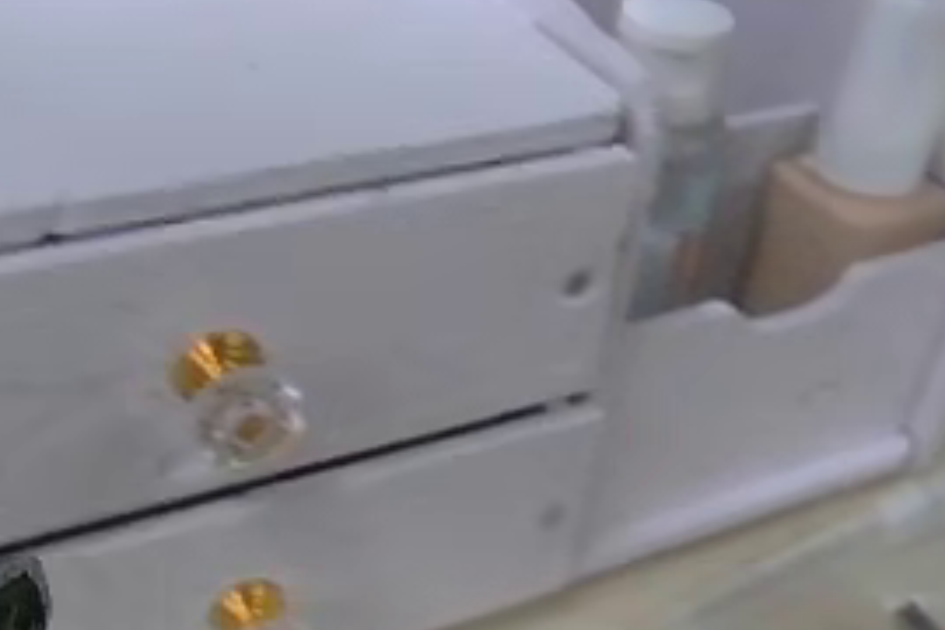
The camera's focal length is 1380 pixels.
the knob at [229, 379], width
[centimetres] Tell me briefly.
Close to 1.5 cm.

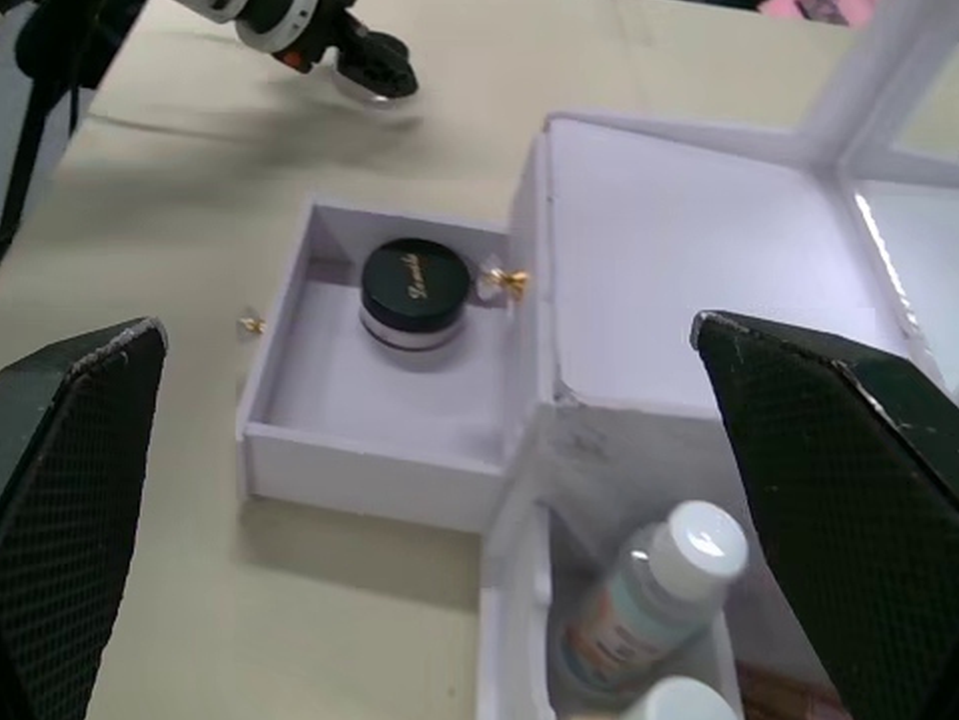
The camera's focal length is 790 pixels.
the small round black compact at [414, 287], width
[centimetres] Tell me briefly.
Close to 5.0 cm.

